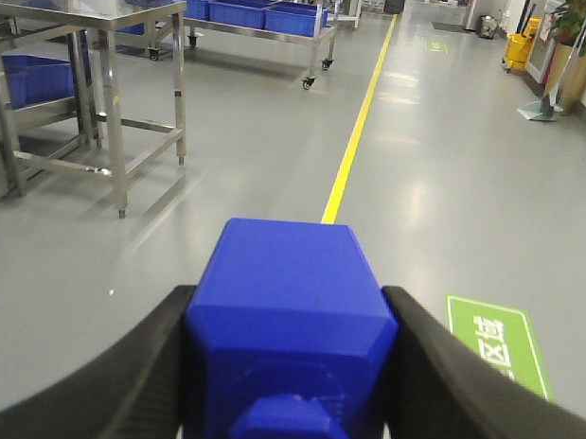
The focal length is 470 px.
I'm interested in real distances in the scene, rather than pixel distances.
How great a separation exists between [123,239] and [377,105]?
241.4 centimetres

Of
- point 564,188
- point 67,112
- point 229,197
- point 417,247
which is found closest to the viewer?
point 417,247

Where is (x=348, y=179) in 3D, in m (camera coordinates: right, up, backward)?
(0.296, 0.213, -2.464)

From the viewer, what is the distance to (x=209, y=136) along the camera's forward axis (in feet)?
9.07

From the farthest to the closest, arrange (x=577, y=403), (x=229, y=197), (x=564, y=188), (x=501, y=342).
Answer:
(x=564, y=188)
(x=229, y=197)
(x=501, y=342)
(x=577, y=403)

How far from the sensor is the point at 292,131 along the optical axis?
9.742 ft

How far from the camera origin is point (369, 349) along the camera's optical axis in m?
0.12

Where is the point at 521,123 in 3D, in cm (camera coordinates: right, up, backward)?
(172.5, 72.9, -354.8)

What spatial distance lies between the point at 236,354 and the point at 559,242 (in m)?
2.38

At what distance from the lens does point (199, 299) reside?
134 mm

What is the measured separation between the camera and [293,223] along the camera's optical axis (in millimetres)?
149

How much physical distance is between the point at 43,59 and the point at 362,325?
2700mm

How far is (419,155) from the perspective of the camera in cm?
283.5

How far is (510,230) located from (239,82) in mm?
2415

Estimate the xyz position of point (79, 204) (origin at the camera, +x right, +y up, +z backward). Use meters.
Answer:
(-0.907, 0.063, -1.997)

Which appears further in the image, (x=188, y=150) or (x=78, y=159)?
(x=188, y=150)

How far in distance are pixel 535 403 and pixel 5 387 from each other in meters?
1.45

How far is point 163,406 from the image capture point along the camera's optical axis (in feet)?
0.30

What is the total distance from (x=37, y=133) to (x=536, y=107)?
3.65 meters

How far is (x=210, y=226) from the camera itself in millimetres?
1959

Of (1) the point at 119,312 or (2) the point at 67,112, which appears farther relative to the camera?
(2) the point at 67,112

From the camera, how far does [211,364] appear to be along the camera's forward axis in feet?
0.33

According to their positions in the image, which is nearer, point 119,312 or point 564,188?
point 119,312
